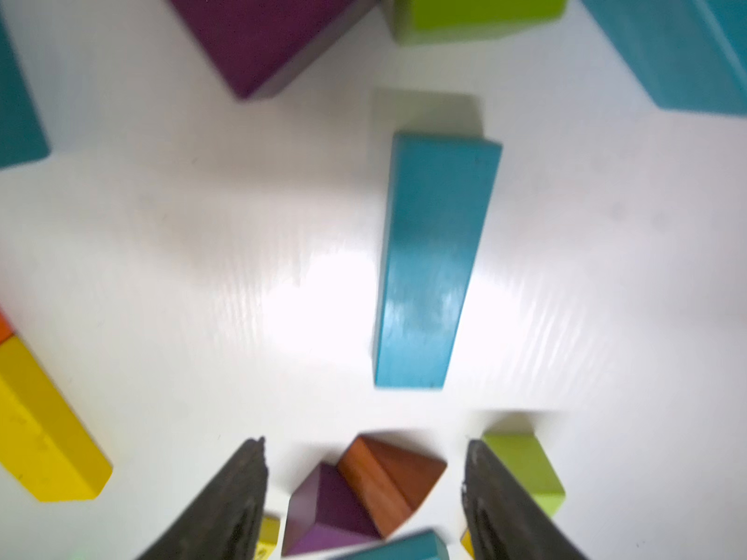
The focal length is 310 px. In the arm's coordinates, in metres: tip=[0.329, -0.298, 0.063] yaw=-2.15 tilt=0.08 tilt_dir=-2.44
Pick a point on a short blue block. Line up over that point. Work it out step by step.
Short blue block: at (442, 168)
Spot straight below the gripper: (356, 349)
Error right in the image ≈ 0.025 m
Error up in the image ≈ 0.074 m
Image right, in the arm's axes = (cos(yaw), sin(yaw)) = (cos(-2.15), sin(-2.15)) = (-0.547, -0.837)
Image up, in the arm's axes = (-sin(yaw), cos(yaw)) = (0.837, -0.547)
Move = error right × image right + error up × image up = 0.025 × (-0.547, -0.837) + 0.074 × (0.837, -0.547) = (0.048, -0.061) m
New position = tip + move = (0.329, -0.298) + (0.048, -0.061) = (0.377, -0.359) m
Length of the move = √(0.048² + (-0.061)²) = 0.078 m
Lined up before moving (within 0.02 m)? 0.078 ≥ 0.02, so no
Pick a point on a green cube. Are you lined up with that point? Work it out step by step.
Green cube: at (423, 20)
Spot straight below the gripper: (356, 349)
Error right in the image ≈ 0.013 m
Error up in the image ≈ 0.102 m
Image right, in the arm's axes = (cos(yaw), sin(yaw)) = (cos(-2.15), sin(-2.15)) = (-0.547, -0.837)
Image up, in the arm's axes = (-sin(yaw), cos(yaw)) = (0.837, -0.547)
Move = error right × image right + error up × image up = 0.013 × (-0.547, -0.837) + 0.102 × (0.837, -0.547) = (0.078, -0.067) m
New position = tip + move = (0.329, -0.298) + (0.078, -0.067) = (0.407, -0.365) m
Length of the move = √(0.078² + (-0.067)²) = 0.103 m
Lined up (within 0.02 m)? 0.103 ≥ 0.02, so no
